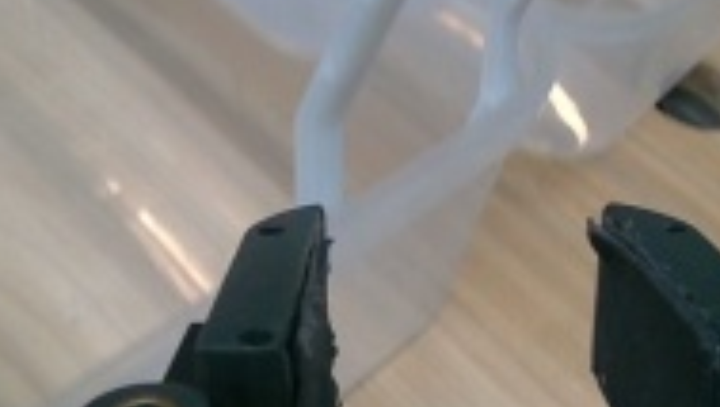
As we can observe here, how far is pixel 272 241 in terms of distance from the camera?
0.096 metres

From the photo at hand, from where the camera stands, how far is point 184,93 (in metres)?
0.318

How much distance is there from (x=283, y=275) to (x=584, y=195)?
24.4 centimetres

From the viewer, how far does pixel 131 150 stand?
0.974 feet

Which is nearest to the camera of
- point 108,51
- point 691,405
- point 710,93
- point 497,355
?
point 691,405

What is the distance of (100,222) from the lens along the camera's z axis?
275 mm

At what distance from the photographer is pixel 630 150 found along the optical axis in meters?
0.332

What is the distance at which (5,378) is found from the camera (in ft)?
0.778

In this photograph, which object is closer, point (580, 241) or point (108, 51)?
point (580, 241)

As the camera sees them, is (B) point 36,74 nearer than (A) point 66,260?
No

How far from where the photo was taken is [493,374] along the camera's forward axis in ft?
0.847

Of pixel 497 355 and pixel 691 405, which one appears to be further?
pixel 497 355

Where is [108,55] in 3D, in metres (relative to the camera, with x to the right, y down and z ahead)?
(-0.097, -0.058, 0.327)

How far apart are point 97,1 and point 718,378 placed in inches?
12.77

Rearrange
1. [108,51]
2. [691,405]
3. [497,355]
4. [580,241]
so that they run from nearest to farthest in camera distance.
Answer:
1. [691,405]
2. [497,355]
3. [580,241]
4. [108,51]

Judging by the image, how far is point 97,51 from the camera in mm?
328

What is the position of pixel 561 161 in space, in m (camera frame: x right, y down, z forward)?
(0.079, -0.016, 0.322)

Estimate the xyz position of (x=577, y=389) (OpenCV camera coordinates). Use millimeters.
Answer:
(69, 59, 258)

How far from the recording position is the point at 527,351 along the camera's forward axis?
0.265m

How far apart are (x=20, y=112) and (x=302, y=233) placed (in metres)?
0.238

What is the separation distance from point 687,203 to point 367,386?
0.153m

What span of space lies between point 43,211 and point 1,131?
41mm

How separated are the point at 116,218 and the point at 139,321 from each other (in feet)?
0.136
